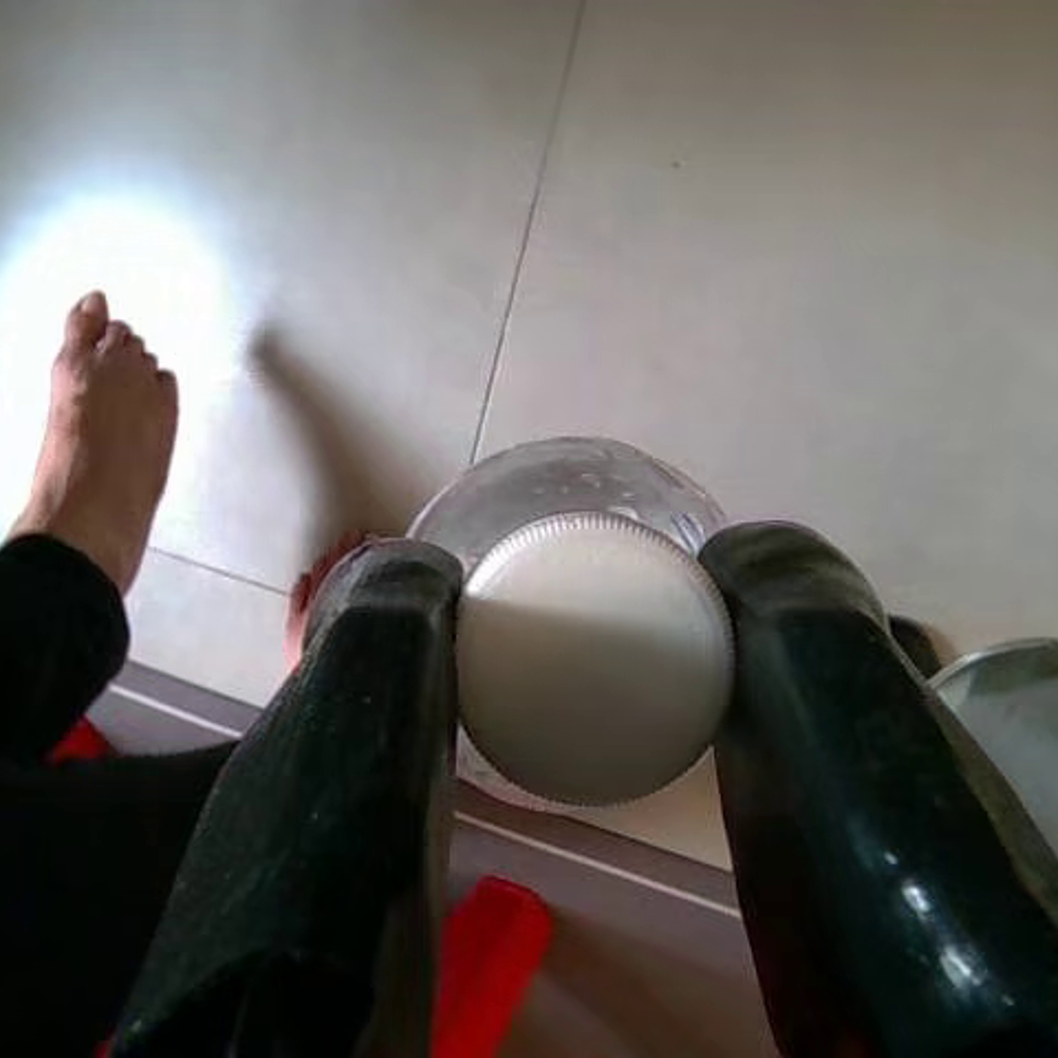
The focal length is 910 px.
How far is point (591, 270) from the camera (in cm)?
62.6
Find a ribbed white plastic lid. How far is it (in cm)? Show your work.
Pixel: (591, 627)
Edges: (594, 514), (594, 803)
Span in pixels = 803 - 514 = 289 px
True span ≈ 2.9 cm
Depth = focal length * true span / span in pixels = 910 * 2.9 / 289 = 9.1 cm
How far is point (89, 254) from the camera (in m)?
0.745
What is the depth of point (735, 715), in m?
0.085
